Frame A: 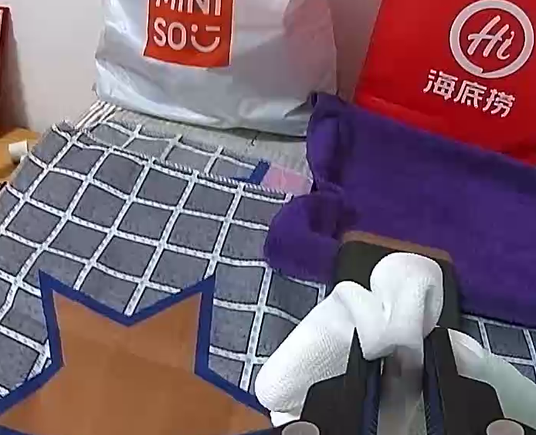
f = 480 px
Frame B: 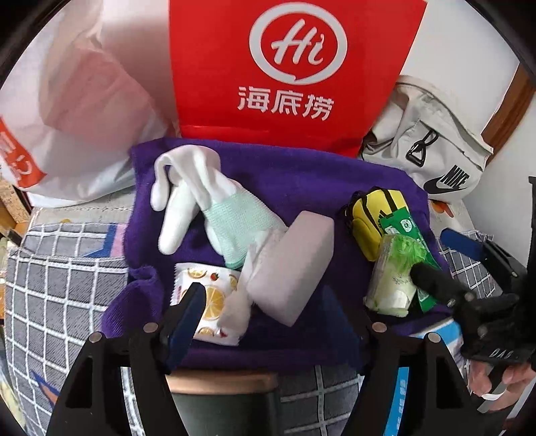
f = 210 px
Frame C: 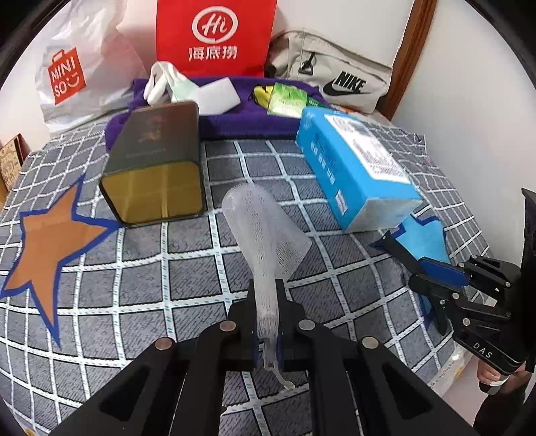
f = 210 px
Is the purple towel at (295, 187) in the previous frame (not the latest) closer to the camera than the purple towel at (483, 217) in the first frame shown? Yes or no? yes
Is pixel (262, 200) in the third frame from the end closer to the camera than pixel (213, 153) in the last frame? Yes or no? no
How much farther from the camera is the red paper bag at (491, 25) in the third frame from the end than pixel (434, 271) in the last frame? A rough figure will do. 251 millimetres
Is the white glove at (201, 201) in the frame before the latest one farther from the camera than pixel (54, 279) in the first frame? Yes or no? no
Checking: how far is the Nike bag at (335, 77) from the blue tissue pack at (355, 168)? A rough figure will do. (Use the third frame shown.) 360 millimetres
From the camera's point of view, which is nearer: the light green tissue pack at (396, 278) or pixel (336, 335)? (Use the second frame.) pixel (336, 335)
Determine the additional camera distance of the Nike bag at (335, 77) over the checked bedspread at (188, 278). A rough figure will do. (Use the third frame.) 208 millimetres
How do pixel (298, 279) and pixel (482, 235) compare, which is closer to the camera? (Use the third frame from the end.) pixel (298, 279)
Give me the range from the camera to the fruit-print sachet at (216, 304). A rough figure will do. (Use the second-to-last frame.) 159 millimetres
